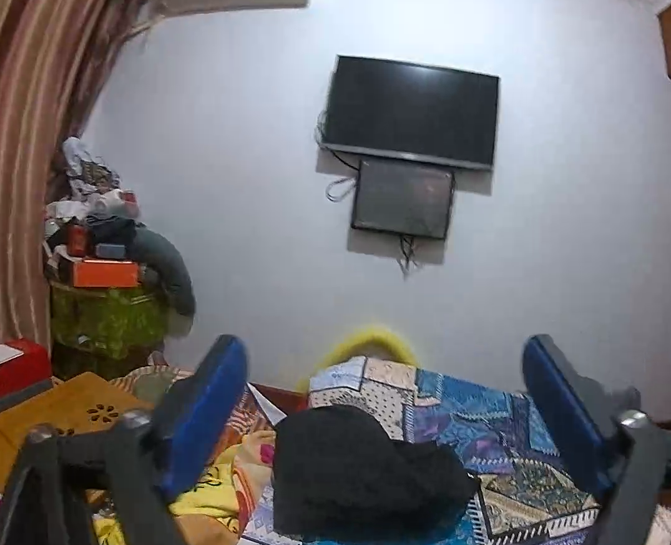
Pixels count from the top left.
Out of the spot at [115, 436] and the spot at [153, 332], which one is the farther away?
The spot at [153, 332]
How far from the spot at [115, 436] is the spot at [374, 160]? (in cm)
151 centimetres
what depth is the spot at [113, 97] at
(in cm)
172 centimetres
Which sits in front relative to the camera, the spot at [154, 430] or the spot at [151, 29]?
The spot at [154, 430]
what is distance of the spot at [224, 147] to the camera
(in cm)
165 centimetres
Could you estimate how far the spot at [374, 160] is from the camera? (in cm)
150 centimetres
